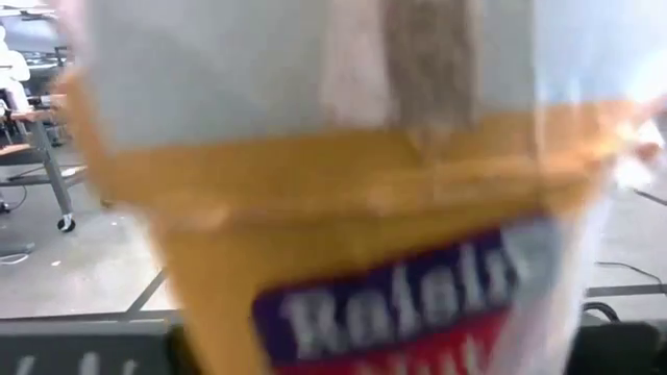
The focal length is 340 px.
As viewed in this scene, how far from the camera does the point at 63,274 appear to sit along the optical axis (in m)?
1.970

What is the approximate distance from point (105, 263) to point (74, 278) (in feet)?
0.584

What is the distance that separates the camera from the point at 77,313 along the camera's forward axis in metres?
1.644

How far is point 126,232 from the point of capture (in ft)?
8.055

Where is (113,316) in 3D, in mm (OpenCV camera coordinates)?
(-1083, 605, 1621)

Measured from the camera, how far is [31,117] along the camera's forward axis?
7.350ft

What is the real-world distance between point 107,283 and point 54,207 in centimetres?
168.0

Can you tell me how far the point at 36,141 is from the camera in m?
2.403

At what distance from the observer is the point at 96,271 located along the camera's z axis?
6.535 ft

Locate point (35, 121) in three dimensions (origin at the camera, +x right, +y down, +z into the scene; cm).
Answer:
(-206.6, -48.4, 229.6)

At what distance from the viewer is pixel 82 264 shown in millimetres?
2074

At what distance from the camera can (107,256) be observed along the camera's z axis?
2143 mm

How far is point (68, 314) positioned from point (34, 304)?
0.249 meters

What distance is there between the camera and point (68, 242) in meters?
2.351

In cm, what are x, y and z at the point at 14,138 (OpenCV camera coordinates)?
(-227.3, -37.9, 235.7)
